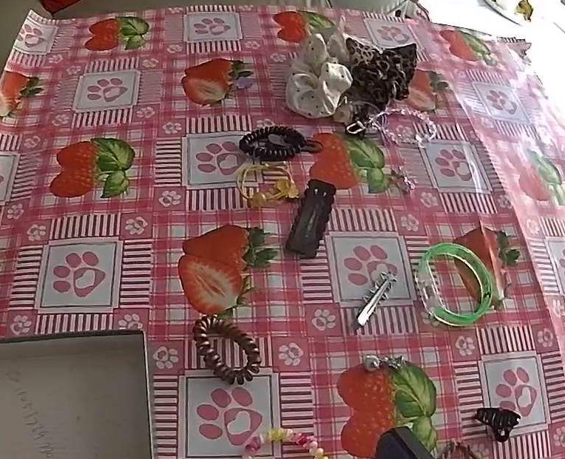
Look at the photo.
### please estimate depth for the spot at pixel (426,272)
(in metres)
0.403 m.

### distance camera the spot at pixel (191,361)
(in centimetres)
33.5 cm.

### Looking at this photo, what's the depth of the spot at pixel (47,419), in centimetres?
28.8 cm.

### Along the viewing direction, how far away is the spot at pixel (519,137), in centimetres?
53.0 cm.

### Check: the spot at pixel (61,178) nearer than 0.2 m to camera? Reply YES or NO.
NO.

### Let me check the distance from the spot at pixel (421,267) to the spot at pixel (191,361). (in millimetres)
220 mm.

